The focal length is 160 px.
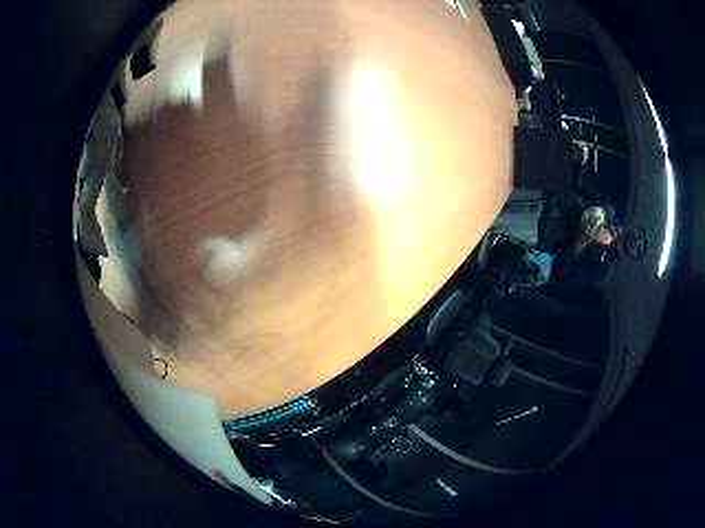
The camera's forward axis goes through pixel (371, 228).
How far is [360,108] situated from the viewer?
0.113 meters

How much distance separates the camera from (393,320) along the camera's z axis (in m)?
0.214

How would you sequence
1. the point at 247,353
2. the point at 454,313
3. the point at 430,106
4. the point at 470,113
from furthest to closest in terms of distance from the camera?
the point at 454,313 > the point at 470,113 > the point at 430,106 > the point at 247,353

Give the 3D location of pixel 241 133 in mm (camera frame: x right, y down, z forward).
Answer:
(-77, -54, 70)

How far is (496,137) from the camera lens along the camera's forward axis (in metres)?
0.355

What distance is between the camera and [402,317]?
0.228m

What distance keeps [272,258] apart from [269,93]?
0.357ft

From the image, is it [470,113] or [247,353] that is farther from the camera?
[470,113]

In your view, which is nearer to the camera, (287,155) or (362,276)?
(287,155)

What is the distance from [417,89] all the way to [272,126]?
15.5 cm

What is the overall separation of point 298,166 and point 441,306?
1263mm

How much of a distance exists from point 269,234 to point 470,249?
1.312 feet

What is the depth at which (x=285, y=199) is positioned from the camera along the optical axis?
0.321 ft

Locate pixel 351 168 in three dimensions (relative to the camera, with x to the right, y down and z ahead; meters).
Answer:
(-0.017, -0.044, 0.122)

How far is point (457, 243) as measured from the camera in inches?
11.26

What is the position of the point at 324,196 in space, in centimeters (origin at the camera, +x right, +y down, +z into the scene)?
(-3.5, -2.1, 11.5)

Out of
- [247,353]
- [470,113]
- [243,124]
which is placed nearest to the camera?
[243,124]

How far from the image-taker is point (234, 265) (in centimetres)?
8.5

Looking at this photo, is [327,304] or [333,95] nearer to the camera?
[333,95]

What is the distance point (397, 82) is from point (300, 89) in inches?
3.82

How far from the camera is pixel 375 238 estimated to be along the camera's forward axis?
0.155 m

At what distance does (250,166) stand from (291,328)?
13.3cm

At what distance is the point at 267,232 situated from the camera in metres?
0.095
